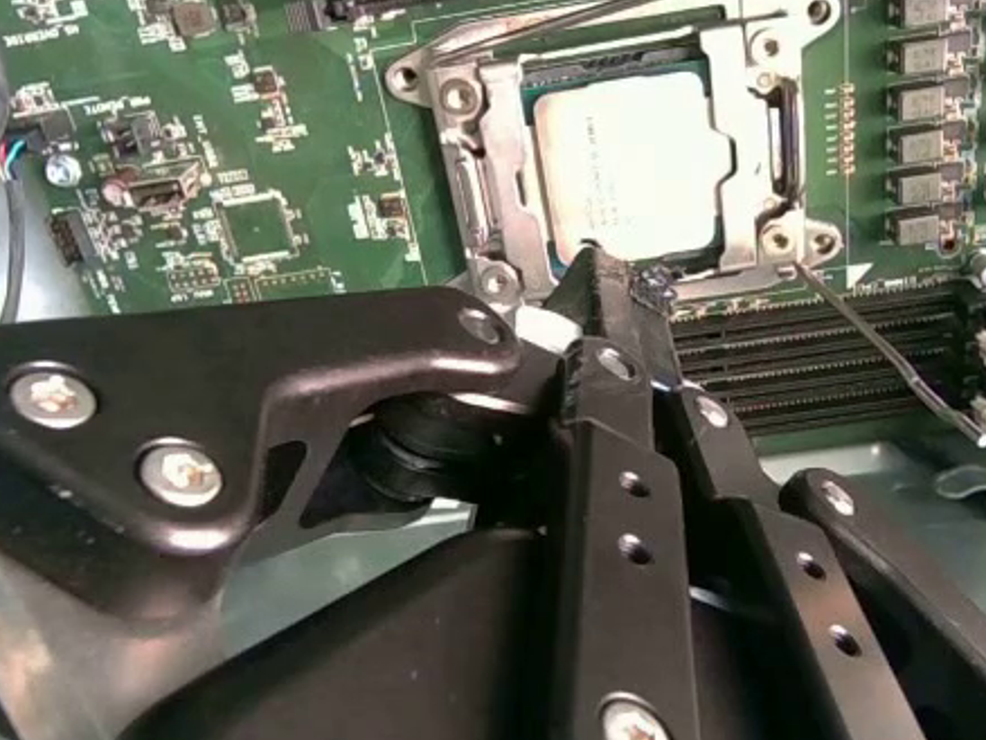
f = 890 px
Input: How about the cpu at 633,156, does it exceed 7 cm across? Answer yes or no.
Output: No
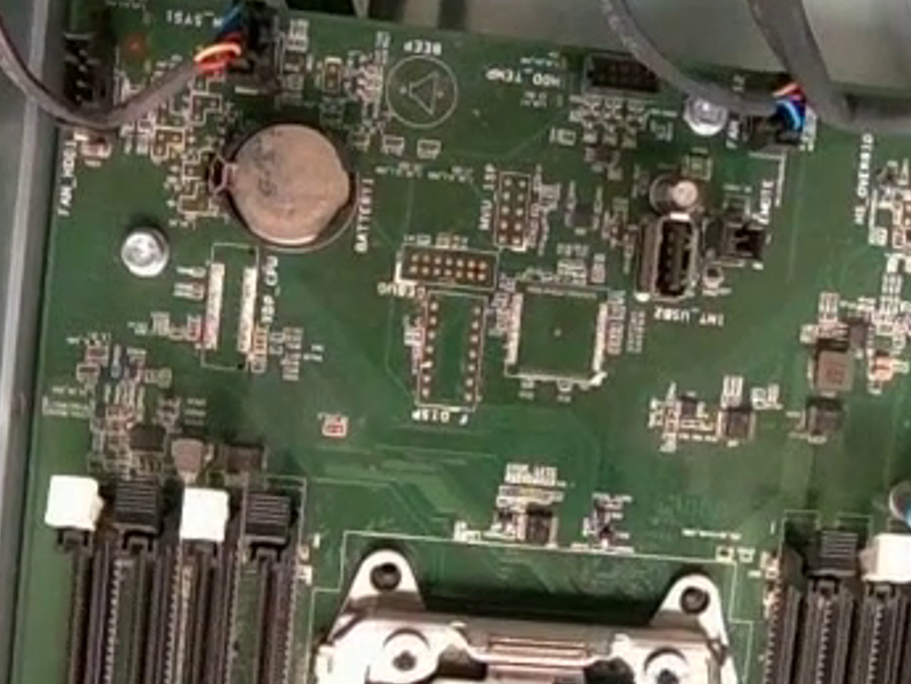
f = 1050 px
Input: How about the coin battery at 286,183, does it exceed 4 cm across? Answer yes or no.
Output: No
